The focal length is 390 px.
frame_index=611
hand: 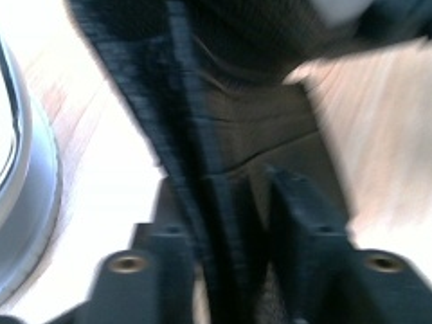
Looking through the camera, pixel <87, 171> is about 212 mm away.
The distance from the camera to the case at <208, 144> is 93 mm.
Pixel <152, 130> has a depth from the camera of 91 mm.
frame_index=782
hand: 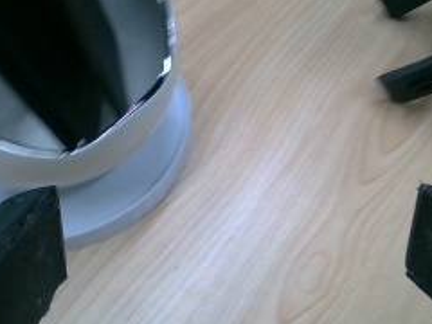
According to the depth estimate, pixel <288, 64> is 295 mm from the camera.
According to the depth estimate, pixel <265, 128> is 259 mm from the camera.
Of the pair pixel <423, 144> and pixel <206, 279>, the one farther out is pixel <423, 144>.
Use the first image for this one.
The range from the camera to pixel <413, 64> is 310 mm.
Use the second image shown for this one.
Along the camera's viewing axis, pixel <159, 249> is 209 mm out.
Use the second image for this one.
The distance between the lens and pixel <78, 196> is 211 mm.
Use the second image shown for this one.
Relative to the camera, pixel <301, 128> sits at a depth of 260 mm.
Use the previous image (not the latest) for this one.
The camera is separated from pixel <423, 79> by 305 mm.
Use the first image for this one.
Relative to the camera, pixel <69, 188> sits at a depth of 206 mm.
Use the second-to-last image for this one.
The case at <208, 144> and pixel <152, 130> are 14 mm apart.
